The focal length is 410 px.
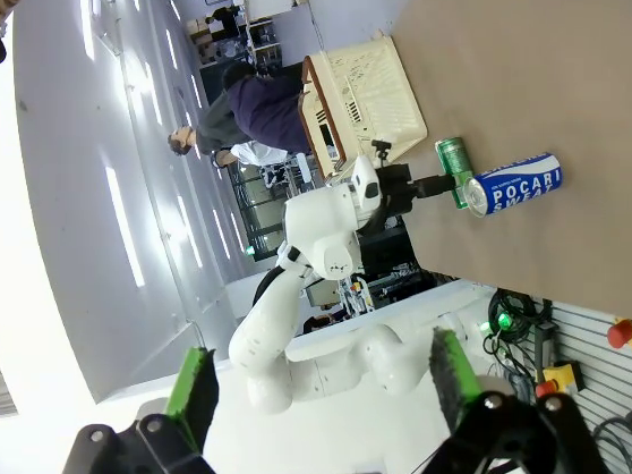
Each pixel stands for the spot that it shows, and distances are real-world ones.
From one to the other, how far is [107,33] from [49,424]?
3700 mm

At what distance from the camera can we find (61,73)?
2.498m

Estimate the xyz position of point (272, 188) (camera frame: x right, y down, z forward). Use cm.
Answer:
(-65.2, -71.6, 601.8)

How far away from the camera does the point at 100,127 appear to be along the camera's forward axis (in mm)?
3091

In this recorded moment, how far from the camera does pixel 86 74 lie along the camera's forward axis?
9.739 feet

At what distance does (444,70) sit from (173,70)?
594.5 cm

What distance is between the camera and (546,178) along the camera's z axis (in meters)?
0.463

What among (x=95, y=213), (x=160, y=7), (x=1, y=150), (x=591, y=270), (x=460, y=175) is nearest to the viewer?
(x=591, y=270)

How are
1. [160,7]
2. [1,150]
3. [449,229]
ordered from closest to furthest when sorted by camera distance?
1. [449,229]
2. [1,150]
3. [160,7]

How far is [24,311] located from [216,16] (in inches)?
220.26

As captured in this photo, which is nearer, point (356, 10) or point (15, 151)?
point (15, 151)

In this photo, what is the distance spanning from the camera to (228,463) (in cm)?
191.3

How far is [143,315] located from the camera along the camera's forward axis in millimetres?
3020

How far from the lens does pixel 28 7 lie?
2021 millimetres

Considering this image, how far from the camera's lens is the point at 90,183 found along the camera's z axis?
2.722m

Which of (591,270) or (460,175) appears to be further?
(460,175)

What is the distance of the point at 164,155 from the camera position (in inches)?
184.89

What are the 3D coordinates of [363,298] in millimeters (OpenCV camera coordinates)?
(393, 519, 3381)

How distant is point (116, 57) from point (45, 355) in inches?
128.76

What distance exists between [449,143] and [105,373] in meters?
2.377

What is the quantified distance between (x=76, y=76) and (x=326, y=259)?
10.431 ft

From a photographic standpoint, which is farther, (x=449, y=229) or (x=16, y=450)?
(x=16, y=450)

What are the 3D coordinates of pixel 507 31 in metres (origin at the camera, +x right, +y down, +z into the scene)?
(0.262, -0.284, 0.467)
